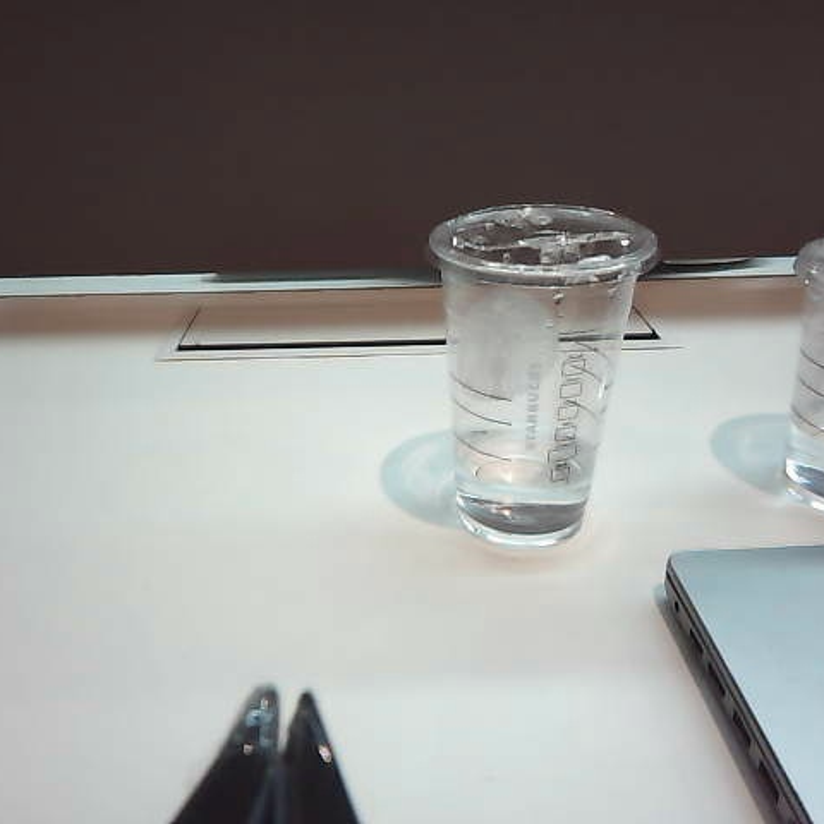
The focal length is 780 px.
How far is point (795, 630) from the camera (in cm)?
29.5
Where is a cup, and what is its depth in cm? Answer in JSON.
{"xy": [539, 278], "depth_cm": 30.3}
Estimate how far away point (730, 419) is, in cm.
48.9
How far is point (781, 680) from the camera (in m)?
0.274
